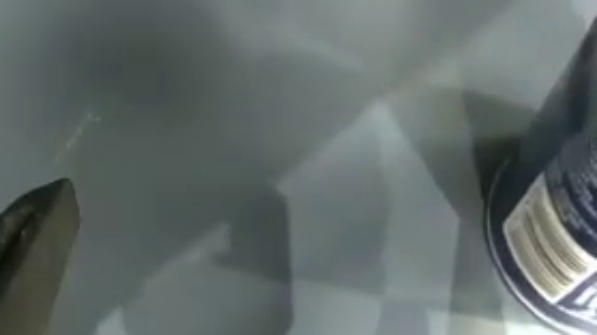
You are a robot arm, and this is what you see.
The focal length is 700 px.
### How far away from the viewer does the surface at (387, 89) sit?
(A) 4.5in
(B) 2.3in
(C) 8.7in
(C) 8.7in

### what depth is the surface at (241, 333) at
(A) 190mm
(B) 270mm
(A) 190mm

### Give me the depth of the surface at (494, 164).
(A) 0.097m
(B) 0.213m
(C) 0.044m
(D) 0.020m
(B) 0.213m

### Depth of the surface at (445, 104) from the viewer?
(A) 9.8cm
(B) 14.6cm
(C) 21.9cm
(C) 21.9cm

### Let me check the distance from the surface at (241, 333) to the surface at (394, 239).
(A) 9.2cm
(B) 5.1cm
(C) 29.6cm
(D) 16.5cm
(B) 5.1cm

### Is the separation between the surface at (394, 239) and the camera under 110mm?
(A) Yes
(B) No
(B) No

